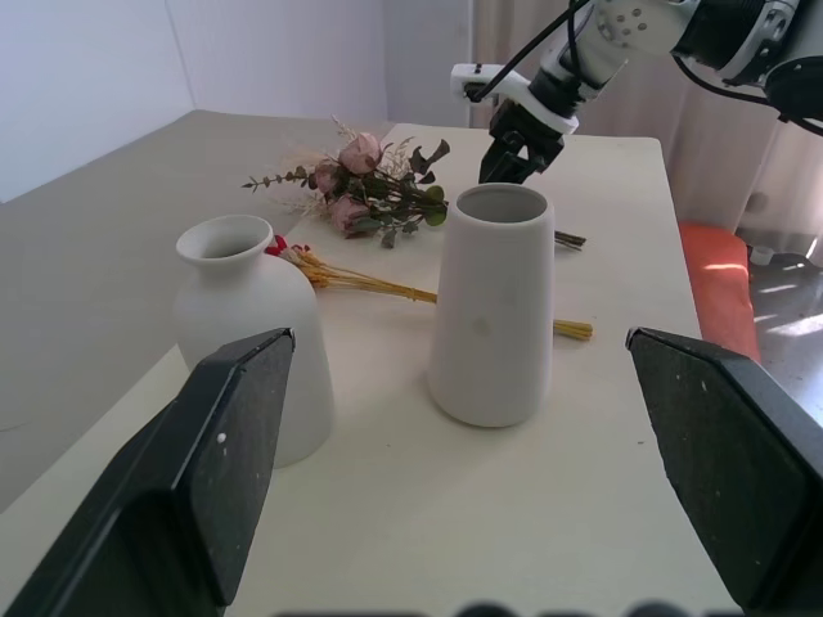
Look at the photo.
true width of the cone vase at <494, 304>	0.065 m
object length the cone vase at <494, 304>	0.148 m
lens-to-cone vase at <494, 304> distance	0.275 m
